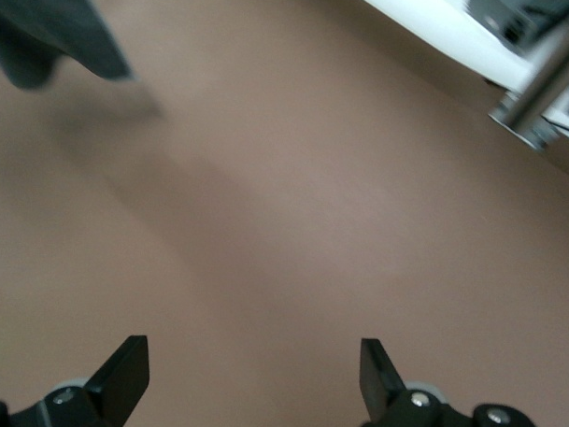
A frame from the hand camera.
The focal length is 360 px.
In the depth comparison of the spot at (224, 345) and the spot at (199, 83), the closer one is the spot at (224, 345).
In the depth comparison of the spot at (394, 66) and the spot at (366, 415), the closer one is the spot at (366, 415).
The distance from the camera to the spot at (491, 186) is 0.503 metres.
